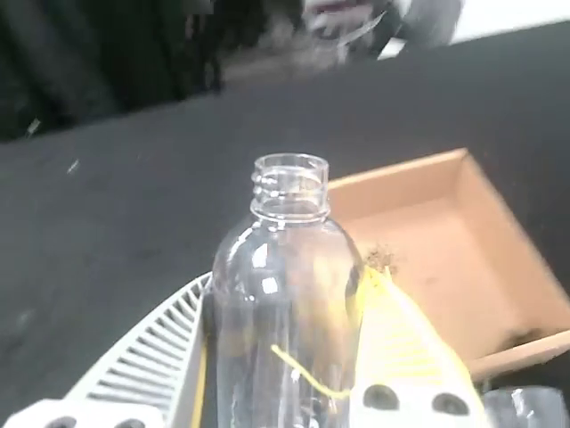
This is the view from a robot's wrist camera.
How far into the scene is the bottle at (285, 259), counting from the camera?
Depth: 0.099m.
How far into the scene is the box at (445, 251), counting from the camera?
Depth: 0.328m.
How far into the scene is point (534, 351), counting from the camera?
Depth: 0.246m.
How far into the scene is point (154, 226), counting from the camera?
Depth: 0.366m.
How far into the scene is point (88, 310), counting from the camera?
Depth: 0.326m.
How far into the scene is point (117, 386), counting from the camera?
Depth: 0.081m.
